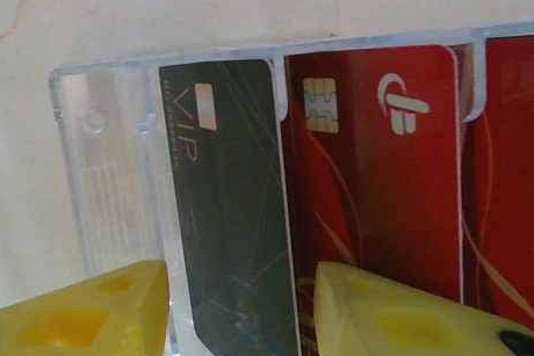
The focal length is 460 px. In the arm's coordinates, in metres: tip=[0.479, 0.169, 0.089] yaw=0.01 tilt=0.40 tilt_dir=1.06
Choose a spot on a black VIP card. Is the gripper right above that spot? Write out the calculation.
Black VIP card: at (232, 189)
Where the gripper would land: (231, 256)
Offset right in the picture ≈ 0.000 m
Offset up in the picture ≈ 0.016 m
Picture right, in the arm's axes = (cos(yaw), sin(yaw)) = (cos(0.01), sin(0.01)) = (1.000, 0.010)
Picture up, in the arm's axes = (-sin(yaw), cos(yaw)) = (-0.010, 1.000)
Move = offset right × picture right + offset up × picture up = 0.000 × (1.000, 0.010) + 0.016 × (-0.010, 1.000) = (0.000, 0.016) m
New position = tip + move = (0.479, 0.169) + (0.000, 0.016) = (0.479, 0.185) m
Distance to move = √(0.000² + 0.016²) = 0.016 m
Lined up (within 0.02 m)? 0.016 < 0.02, so yes
